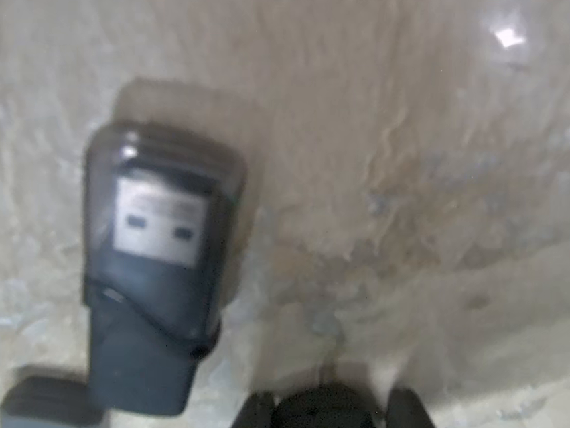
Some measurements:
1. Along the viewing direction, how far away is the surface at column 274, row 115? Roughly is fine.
6 centimetres, roughly.
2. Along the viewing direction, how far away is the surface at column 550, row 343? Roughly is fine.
8 centimetres, roughly.
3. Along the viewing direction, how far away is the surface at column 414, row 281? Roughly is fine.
8 centimetres, roughly.
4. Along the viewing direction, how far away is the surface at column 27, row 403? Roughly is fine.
10 centimetres, roughly.
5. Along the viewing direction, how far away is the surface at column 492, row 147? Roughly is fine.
6 centimetres, roughly.
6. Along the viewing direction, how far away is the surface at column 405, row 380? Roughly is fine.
9 centimetres, roughly.
